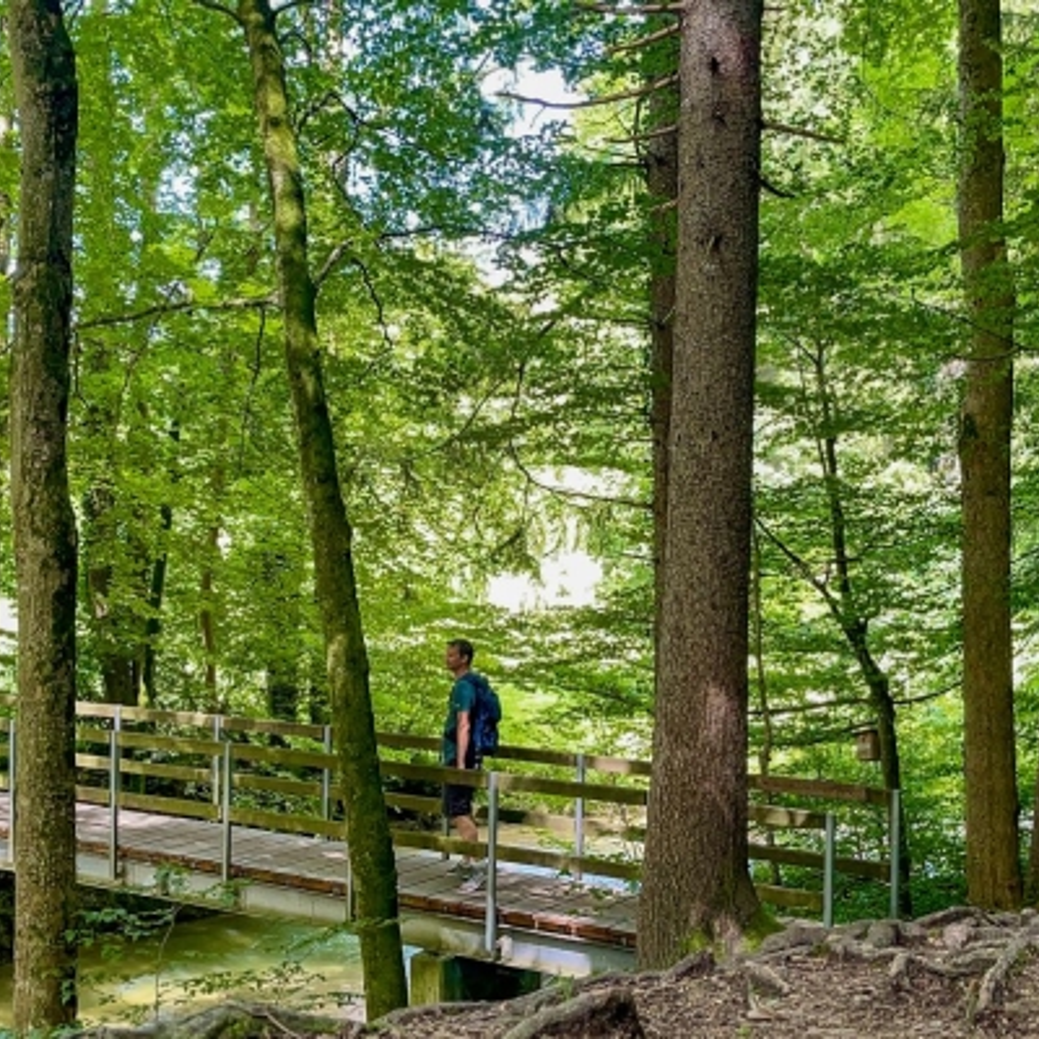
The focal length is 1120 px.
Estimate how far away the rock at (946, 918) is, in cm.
470.3
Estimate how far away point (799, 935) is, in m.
4.453
